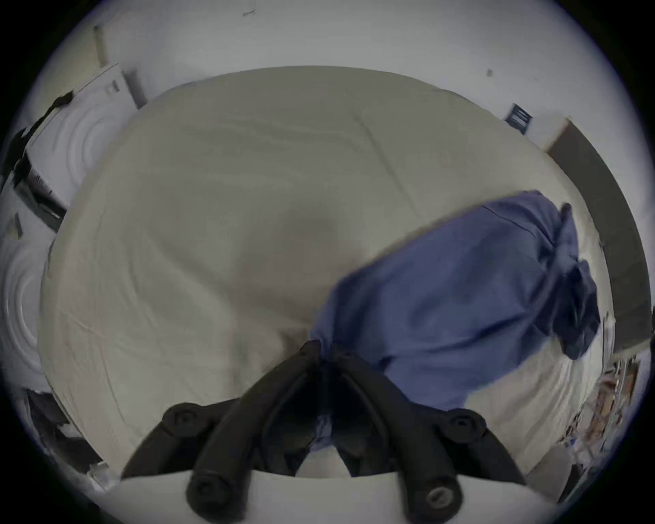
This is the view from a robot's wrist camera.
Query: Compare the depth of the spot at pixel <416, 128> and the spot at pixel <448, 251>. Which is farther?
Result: The spot at pixel <416, 128>
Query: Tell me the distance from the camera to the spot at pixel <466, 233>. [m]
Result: Roughly 0.146 m
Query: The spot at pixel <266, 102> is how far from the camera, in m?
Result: Roughly 0.212 m
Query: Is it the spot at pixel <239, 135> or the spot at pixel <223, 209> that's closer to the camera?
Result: The spot at pixel <223, 209>
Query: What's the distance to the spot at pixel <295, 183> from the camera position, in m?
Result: Roughly 0.157 m
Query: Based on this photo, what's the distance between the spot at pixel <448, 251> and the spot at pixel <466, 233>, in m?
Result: Roughly 0.033 m
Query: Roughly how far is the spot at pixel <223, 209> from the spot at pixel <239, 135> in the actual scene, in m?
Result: Roughly 0.110 m
